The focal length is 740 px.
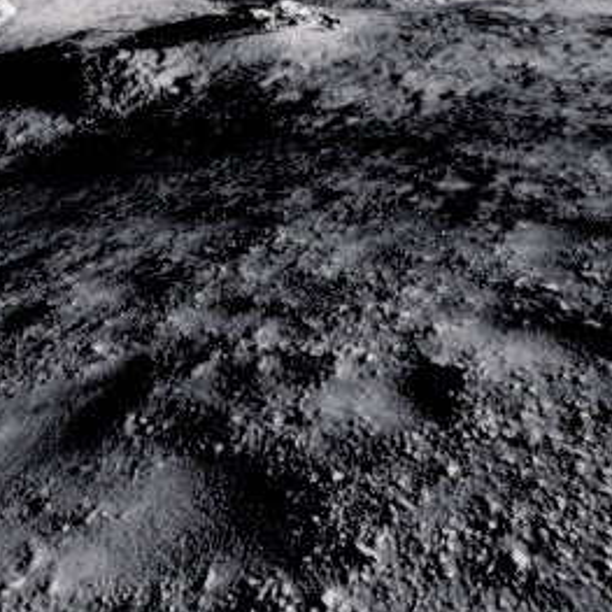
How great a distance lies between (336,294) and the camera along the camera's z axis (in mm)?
5839

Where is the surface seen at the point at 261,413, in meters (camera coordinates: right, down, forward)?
(-0.21, 0.52, 4.24)

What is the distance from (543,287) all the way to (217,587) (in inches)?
123

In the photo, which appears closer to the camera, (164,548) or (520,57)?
(164,548)

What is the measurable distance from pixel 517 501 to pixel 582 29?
98.6 ft

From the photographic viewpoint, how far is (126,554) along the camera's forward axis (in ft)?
11.0

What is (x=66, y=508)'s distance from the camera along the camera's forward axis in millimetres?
3758

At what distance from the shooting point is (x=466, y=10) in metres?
39.5

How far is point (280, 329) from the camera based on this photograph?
17.6 feet

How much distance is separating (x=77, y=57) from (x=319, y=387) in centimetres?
3187

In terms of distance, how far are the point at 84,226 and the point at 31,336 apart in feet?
15.3

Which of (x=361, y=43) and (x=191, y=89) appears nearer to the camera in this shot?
(x=191, y=89)

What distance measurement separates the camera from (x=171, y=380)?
193 inches

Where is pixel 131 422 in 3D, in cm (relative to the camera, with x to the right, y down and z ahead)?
(-93, 58, 446)

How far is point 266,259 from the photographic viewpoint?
284 inches

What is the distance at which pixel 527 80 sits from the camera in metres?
18.4

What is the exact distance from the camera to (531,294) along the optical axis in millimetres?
5105

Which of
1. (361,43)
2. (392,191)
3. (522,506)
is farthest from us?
(361,43)

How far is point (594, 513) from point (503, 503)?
1.16 feet

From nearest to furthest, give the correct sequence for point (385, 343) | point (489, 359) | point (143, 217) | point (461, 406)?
point (461, 406) → point (489, 359) → point (385, 343) → point (143, 217)

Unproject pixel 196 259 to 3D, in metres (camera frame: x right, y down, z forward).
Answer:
(-1.06, -0.54, 7.73)

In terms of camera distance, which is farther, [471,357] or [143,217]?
[143,217]

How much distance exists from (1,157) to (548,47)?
18.5 meters
